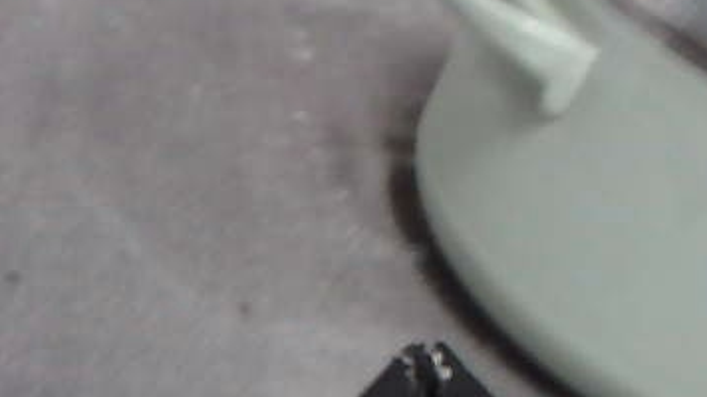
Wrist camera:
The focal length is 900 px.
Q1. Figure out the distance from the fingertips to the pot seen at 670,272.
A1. That's about 16.5 cm.

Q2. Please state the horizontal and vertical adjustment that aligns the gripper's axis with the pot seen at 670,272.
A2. Move 7.6 cm right and 5.0 cm down.

